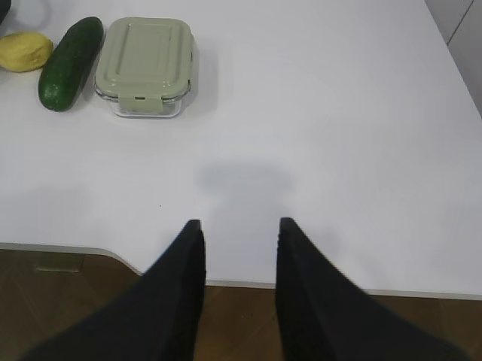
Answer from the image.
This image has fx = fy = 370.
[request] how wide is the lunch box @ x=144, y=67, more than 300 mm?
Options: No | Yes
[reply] No
